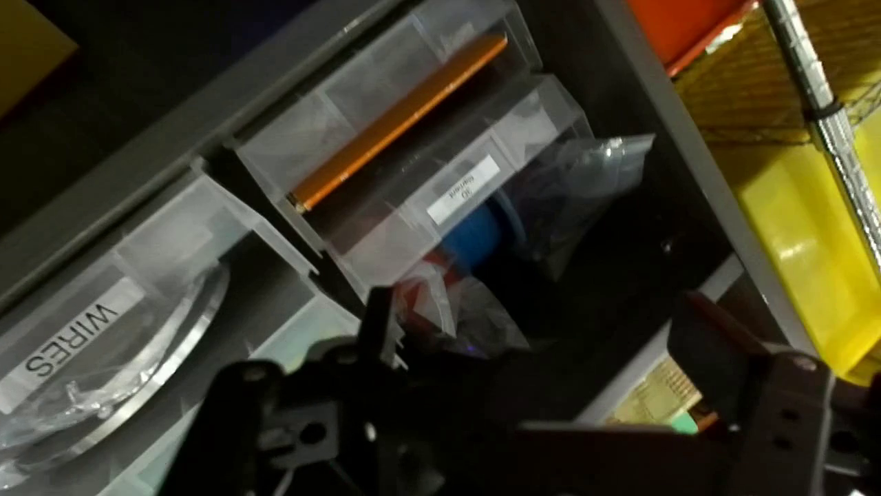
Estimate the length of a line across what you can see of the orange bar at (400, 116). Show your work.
Physical size ≈ 22.9 cm
Opposite edges: (294, 204), (503, 33)
Size in the image = √((503 - 294)² + (204 - 33)²) = 270 px
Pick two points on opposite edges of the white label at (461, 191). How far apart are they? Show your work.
Physical size ≈ 8.1 cm
Opposite edges: (431, 219), (495, 161)
Size in the image = √((495 - 431)² + (219 - 161)²) = 86 px
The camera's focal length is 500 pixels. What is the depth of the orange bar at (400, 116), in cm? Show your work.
Depth = focal length · physical size / size in the image = 500 · 22.9 / 270 = 42.4 cm
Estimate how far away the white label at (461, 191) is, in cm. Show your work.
Depth = focal length · physical size / size in the image = 500 · 8.1 / 86 = 47.1 cm
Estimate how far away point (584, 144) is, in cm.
45.3
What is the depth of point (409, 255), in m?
0.456
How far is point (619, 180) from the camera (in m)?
0.465
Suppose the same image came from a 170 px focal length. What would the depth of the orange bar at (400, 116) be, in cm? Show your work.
Depth = focal length · physical size / size in the image = 170 · 22.9 / 270 = 14.4 cm
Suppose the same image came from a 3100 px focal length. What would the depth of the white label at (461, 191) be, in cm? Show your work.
Depth = focal length · physical size / size in the image = 3100 · 8.1 / 86 = 292.0 cm
